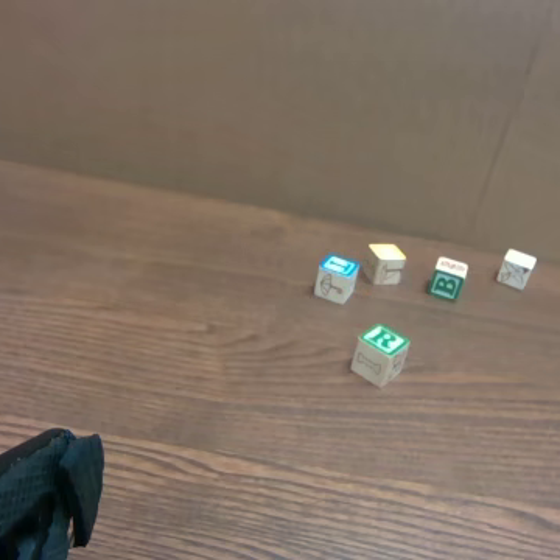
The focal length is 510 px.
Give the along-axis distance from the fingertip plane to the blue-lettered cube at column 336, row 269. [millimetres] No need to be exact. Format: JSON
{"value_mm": 338}
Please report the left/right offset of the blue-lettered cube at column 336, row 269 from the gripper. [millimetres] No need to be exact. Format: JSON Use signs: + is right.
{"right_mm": 9}
